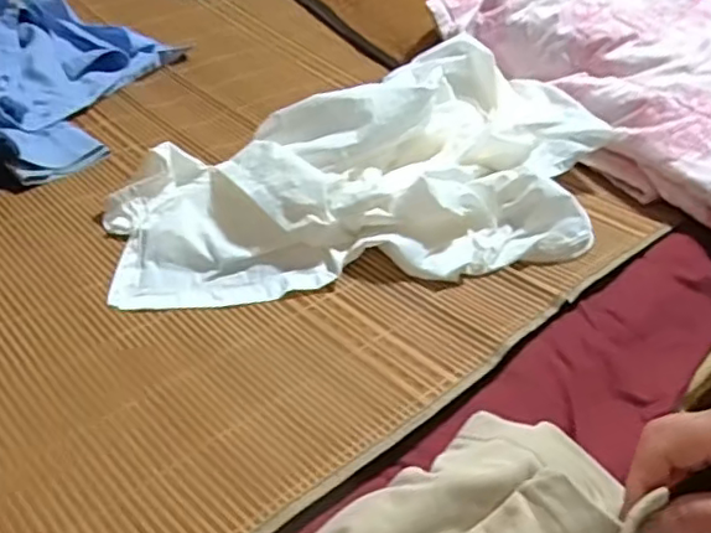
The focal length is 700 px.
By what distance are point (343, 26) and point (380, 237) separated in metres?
0.526

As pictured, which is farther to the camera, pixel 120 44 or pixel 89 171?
pixel 120 44

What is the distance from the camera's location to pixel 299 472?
0.465 m

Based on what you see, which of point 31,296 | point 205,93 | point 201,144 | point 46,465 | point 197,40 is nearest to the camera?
point 46,465

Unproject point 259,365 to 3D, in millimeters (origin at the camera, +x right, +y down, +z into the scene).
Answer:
(-75, 77, 552)

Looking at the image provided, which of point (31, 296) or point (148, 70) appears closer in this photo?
point (31, 296)

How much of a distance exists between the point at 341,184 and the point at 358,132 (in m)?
0.052

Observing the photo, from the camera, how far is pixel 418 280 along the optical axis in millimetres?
640

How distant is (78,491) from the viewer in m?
0.454

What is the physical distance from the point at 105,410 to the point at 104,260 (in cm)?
17.8

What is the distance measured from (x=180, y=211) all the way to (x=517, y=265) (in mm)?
317

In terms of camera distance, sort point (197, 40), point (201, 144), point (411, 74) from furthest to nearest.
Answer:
1. point (197, 40)
2. point (201, 144)
3. point (411, 74)

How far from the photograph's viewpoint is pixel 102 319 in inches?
22.85

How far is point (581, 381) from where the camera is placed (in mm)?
559

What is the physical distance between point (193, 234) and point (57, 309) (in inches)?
5.20

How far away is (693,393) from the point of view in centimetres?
58.4

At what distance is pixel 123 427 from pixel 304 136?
0.308 m

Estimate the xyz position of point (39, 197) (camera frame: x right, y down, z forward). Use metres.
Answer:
(-0.321, -0.070, 0.712)

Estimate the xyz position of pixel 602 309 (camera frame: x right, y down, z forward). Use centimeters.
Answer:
(21.8, 3.8, 62.0)

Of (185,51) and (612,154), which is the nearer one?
(612,154)

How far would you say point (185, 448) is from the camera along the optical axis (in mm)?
482

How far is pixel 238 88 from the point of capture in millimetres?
933

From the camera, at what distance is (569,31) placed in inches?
32.21
